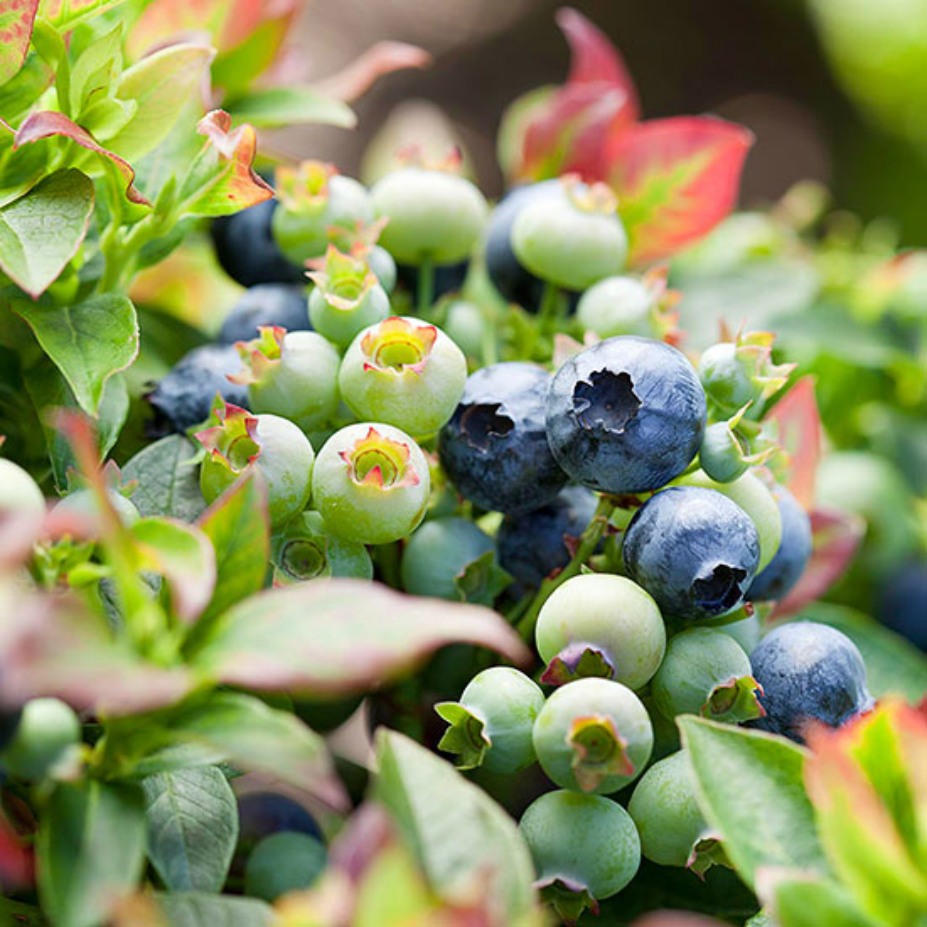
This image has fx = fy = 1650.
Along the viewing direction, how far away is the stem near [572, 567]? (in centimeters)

15.3

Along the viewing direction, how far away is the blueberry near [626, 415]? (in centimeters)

14.7

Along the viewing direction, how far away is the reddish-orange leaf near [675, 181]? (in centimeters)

20.7

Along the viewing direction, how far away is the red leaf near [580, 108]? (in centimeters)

20.7

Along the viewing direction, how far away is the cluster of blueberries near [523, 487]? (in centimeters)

15.6

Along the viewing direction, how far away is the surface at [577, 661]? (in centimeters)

14.3

